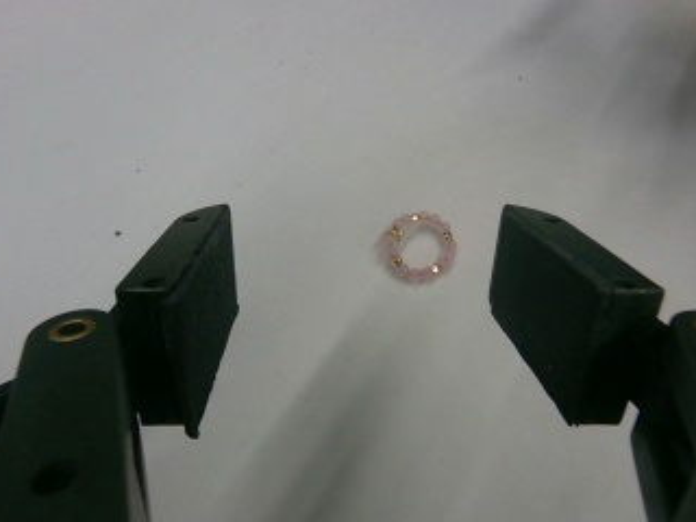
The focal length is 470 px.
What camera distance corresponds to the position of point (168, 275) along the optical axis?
0.076 meters

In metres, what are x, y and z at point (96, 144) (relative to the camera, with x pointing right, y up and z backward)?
(-0.099, 0.046, -0.182)

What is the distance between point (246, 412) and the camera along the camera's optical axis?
0.440 feet

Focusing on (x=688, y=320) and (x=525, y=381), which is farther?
(x=525, y=381)

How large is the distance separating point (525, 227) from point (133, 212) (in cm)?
13.4

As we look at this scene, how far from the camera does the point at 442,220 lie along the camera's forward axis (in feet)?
0.595

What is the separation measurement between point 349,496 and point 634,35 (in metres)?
0.289

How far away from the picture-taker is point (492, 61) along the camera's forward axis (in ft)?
0.796

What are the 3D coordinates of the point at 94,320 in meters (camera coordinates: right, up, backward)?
(-0.040, -0.009, -0.073)

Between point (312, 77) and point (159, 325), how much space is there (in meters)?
0.177

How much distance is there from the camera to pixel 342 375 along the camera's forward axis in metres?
0.144

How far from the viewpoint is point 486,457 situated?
0.444 ft

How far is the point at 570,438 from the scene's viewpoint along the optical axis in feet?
0.464

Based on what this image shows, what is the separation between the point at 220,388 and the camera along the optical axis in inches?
5.40

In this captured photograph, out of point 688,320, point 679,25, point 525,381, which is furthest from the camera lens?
point 679,25

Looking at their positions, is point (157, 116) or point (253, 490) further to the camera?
point (157, 116)

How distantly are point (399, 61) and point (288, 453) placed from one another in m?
0.188
